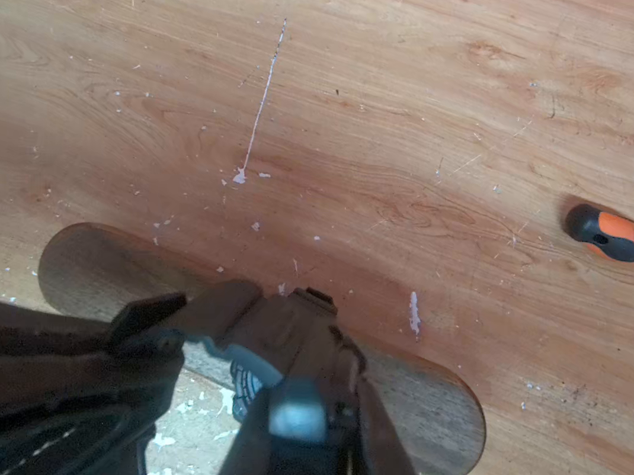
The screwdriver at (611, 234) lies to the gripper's right.
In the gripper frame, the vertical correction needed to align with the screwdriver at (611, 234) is 8 centimeters down.
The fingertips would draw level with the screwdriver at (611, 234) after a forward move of 19 centimeters.
